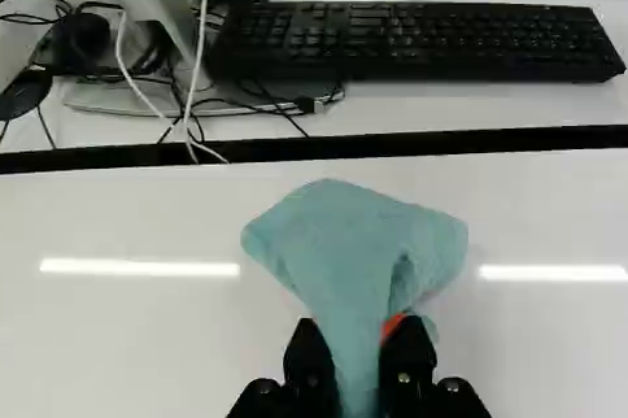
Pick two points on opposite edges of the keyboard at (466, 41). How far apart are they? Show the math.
Real span ≈ 43.1 cm
Endpoints: (217, 39), (611, 43)
Span in pixels = √((611 - 217)² + (43 - 39)²) = 394 px
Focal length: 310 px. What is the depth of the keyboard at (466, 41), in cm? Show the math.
Distance = focal length × real span / span in pixels = 310 × 43.1 / 394 = 33.9 cm
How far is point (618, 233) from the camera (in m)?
0.275
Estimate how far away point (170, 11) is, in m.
0.278
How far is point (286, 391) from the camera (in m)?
0.125
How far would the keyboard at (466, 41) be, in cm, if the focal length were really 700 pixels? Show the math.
Distance = focal length × real span / span in pixels = 700 × 43.1 / 394 = 76.6 cm
